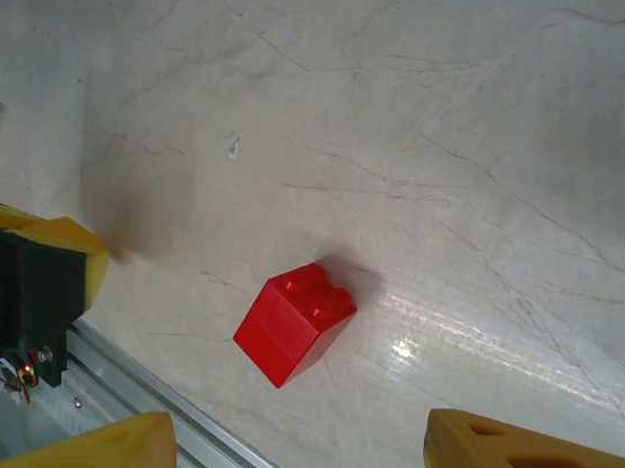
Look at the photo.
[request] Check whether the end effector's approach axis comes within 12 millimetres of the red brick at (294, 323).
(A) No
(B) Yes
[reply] (A) No
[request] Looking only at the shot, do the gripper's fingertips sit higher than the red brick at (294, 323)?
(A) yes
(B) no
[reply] (B) no
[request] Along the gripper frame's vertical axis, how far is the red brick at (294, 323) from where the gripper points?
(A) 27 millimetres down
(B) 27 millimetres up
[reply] (A) 27 millimetres down
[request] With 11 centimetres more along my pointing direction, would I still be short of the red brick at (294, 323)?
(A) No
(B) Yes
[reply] (A) No
